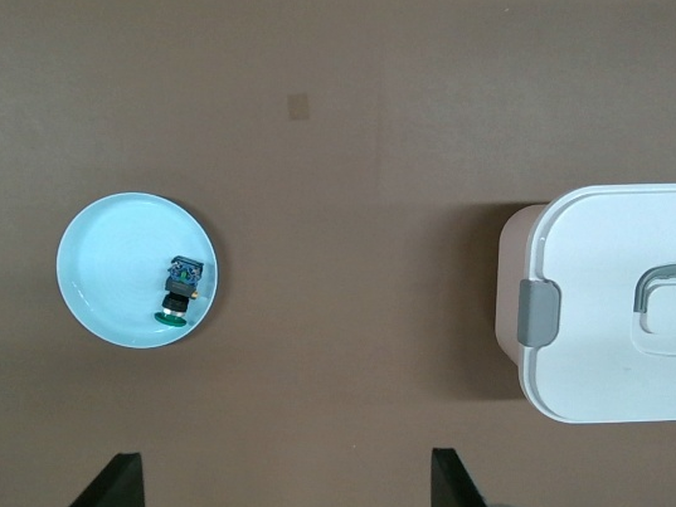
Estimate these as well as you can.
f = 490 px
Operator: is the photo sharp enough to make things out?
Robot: yeah, it's pretty clear and in focus.
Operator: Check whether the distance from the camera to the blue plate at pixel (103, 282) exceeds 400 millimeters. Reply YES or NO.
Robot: YES
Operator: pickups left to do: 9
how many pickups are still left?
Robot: there are 9 pickups left.
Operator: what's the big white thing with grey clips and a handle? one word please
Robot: container
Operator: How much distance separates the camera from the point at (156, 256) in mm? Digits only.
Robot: 579
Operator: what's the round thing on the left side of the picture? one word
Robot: plate
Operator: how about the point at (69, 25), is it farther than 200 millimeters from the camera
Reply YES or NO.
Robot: YES
